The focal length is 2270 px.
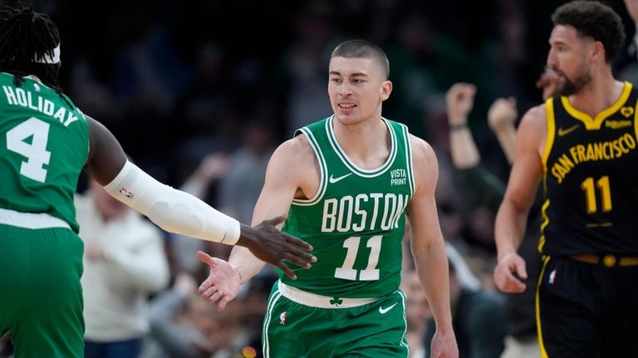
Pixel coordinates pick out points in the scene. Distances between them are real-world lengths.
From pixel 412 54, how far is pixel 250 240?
17.2 meters

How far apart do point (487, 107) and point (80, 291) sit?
717 inches

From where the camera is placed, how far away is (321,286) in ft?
43.4

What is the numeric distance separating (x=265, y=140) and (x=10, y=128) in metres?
17.2

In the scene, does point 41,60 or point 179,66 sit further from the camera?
point 179,66

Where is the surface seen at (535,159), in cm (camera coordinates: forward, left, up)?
(1483, -141, 13)

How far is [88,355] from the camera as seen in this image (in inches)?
846

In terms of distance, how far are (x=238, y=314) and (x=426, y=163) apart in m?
8.02

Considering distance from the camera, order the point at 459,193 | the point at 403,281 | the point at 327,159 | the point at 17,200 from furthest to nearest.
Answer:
the point at 459,193
the point at 403,281
the point at 327,159
the point at 17,200

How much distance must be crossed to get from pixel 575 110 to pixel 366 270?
2111 millimetres

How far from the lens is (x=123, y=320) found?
21578 mm

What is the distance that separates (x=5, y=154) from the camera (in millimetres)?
10578

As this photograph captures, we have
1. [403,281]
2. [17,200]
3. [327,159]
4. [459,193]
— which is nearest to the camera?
[17,200]

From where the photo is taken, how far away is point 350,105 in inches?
523

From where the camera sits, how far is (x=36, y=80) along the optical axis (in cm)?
1116

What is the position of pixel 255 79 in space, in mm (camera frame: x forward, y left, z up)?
(30391, 849, 1332)

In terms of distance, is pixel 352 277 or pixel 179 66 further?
pixel 179 66

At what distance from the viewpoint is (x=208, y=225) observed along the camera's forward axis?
11.5m

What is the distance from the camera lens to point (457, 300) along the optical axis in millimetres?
19047

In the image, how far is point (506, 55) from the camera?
2845cm

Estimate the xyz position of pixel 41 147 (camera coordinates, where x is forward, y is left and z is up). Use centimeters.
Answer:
(1074, 131, 15)

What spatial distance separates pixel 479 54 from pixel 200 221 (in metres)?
17.9

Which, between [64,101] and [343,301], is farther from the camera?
[343,301]
